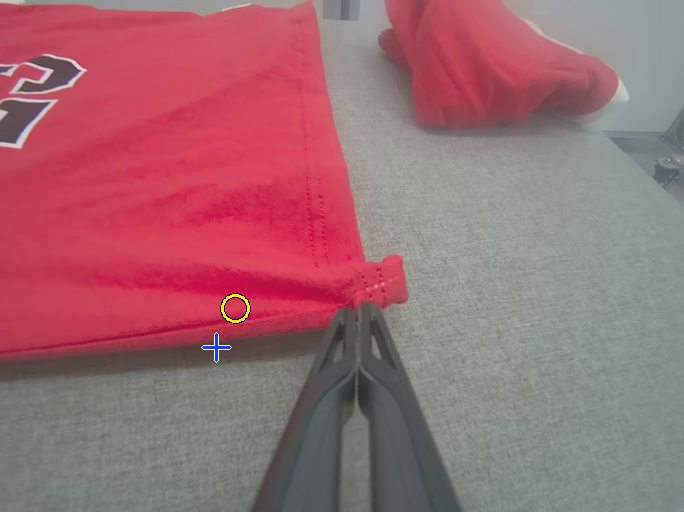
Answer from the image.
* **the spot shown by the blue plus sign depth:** 4.4in
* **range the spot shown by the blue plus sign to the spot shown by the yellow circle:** 0.5in
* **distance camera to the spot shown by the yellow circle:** 4.5in
